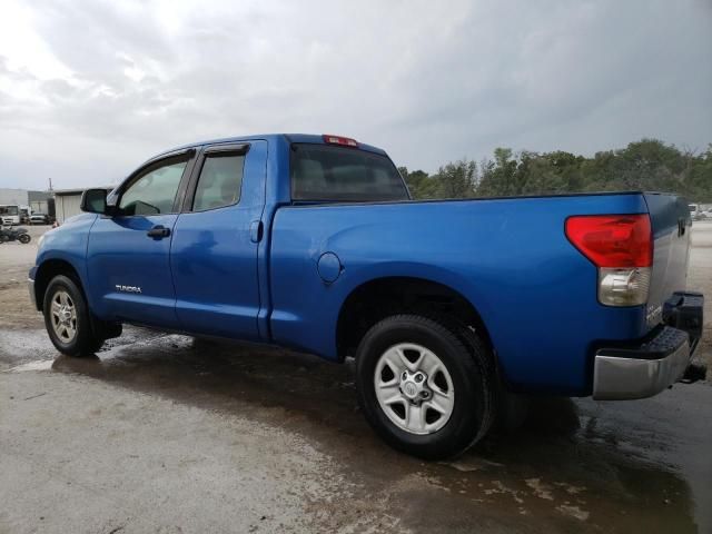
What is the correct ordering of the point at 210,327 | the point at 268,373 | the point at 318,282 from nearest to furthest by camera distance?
1. the point at 318,282
2. the point at 210,327
3. the point at 268,373

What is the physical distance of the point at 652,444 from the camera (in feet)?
10.7

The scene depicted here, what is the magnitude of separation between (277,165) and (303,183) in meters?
0.22

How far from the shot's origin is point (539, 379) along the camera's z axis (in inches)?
104

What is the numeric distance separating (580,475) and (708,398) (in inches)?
69.0

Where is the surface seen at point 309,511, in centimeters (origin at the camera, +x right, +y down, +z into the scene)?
(-21, 111, 253)

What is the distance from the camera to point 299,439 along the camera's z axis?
10.8ft

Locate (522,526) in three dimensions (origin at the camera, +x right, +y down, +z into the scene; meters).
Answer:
(0.71, 1.11, 2.39)

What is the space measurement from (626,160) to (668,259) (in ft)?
76.8

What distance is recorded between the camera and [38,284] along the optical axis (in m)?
5.38

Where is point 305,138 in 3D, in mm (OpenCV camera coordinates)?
(-363, -921, 4008)

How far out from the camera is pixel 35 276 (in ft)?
17.5

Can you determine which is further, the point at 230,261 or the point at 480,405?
the point at 230,261

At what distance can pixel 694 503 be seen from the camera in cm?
258

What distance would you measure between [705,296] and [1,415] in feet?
26.3

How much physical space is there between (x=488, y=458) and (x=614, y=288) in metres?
1.24

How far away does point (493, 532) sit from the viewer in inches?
92.7

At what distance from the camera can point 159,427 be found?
348 centimetres

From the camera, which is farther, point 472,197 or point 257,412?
point 257,412

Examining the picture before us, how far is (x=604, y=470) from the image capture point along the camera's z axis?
2.93 meters

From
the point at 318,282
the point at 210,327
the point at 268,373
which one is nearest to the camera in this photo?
the point at 318,282

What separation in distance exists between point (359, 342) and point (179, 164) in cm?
212

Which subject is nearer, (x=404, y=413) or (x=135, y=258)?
(x=404, y=413)
